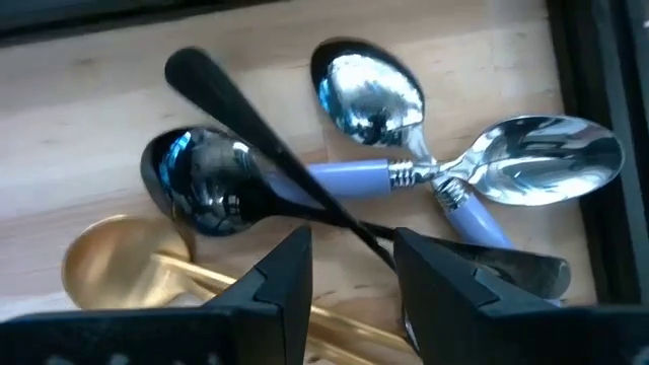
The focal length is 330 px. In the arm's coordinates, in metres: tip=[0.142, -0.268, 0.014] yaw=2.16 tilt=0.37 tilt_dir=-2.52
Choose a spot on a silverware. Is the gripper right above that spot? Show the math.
Silverware: pixel (335, 193)
Spot straight below the gripper: (358, 231)
Offset right in the picture ≈ -0.009 m
Offset up in the picture ≈ 0.015 m
Picture right, in the arm's axes = (cos(yaw), sin(yaw)) = (cos(2.16), sin(2.16)) = (-0.556, 0.831)
Picture up, in the arm's axes = (-sin(yaw), cos(yaw)) = (-0.831, -0.556)
Move = offset right × picture right + offset up × picture up = -0.009 × (-0.556, 0.831) + 0.015 × (-0.831, -0.556) = (-0.007, -0.016) m
Goal = tip + move = (0.142, -0.268) + (-0.007, -0.016) = (0.135, -0.284) m
Length of the move = √((-0.007)² + (-0.016)²) = 0.017 m
Lined up (within 0.02 m)? 0.017 < 0.02, so yes
